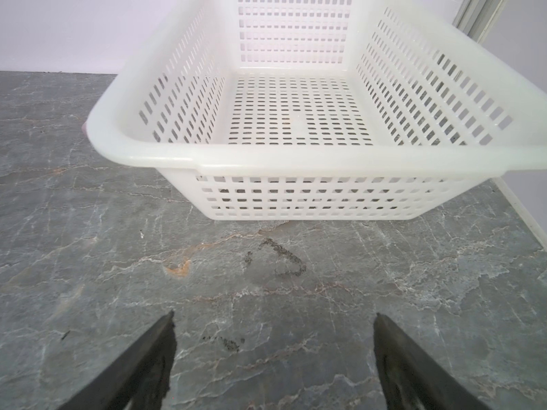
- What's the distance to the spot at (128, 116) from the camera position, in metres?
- 0.127 metres
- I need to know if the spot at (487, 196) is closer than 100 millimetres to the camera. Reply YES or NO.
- NO
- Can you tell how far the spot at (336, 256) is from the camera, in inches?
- 7.5 inches
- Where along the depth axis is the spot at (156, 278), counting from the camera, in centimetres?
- 17.7 centimetres
